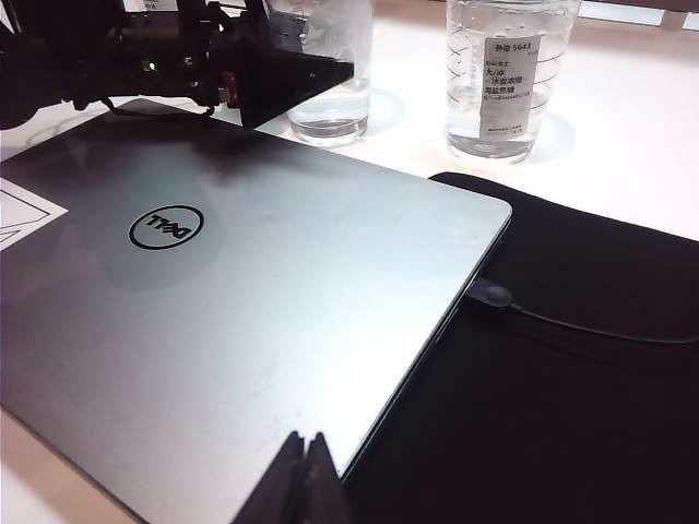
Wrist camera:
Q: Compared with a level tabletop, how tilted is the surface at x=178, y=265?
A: 1 degree
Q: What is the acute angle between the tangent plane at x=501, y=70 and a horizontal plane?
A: 87 degrees
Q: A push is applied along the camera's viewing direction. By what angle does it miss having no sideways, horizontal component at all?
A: 48 degrees
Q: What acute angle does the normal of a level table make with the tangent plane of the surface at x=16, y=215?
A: 89 degrees
